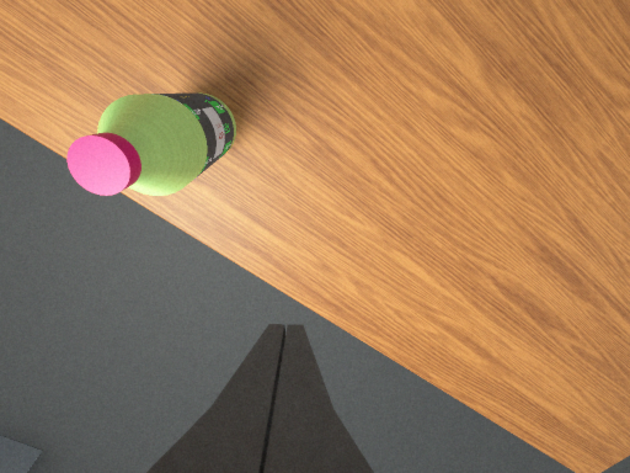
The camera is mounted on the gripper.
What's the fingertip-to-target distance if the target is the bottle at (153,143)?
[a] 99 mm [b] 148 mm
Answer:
[b] 148 mm
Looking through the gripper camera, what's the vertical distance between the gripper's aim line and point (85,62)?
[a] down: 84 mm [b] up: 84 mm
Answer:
[b] up: 84 mm
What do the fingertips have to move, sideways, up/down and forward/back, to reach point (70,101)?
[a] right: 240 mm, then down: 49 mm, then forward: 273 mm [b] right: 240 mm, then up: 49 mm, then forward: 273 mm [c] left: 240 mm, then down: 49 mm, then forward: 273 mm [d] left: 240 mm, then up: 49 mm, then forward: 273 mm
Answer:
[d] left: 240 mm, then up: 49 mm, then forward: 273 mm
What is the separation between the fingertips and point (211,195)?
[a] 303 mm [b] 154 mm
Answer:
[a] 303 mm
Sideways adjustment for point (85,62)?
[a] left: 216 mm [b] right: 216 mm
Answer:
[a] left: 216 mm
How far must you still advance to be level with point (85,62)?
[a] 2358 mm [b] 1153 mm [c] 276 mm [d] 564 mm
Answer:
[c] 276 mm
